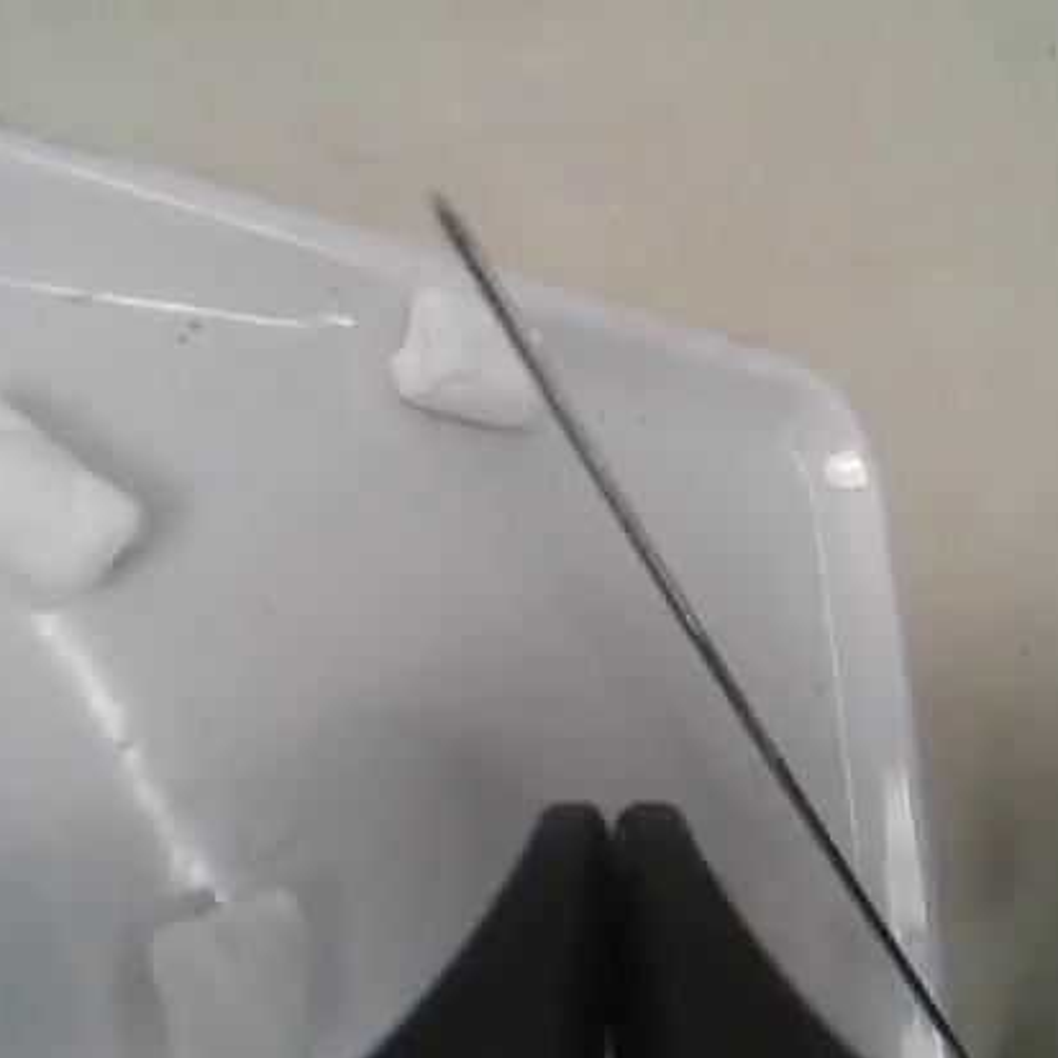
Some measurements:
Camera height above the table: 18.0 cm
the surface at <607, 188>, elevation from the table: 0.0 cm
